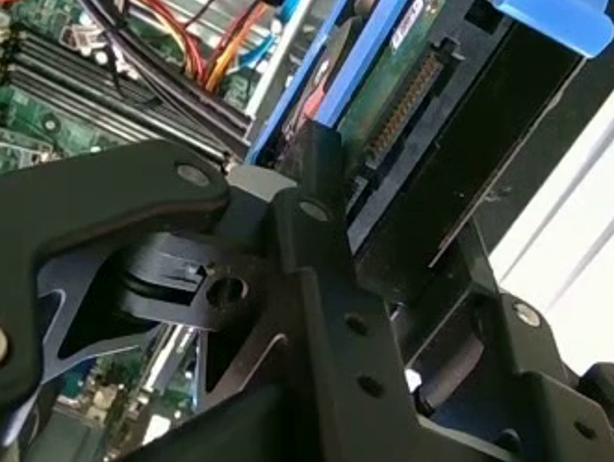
Does pixel (459, 375) fall at a range of less than 23 cm from the camera?

yes

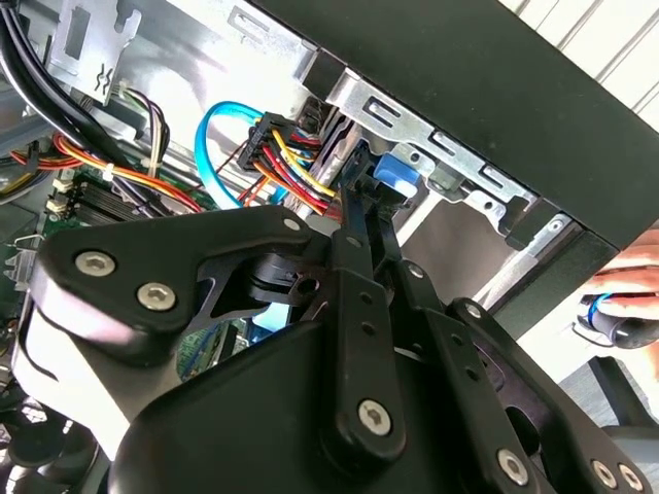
Does pixel (153, 91) fall at a range of less than 40 cm from the camera?

yes

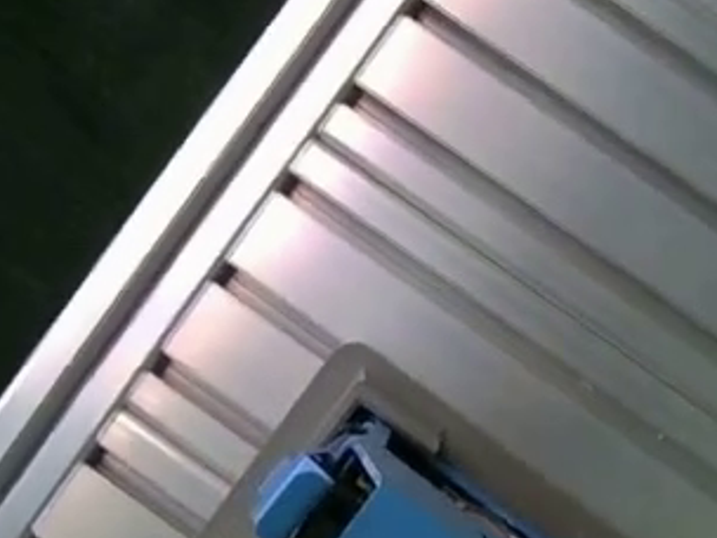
Does pixel (649, 300) fall at a range of less than 70 cm from the camera?

yes

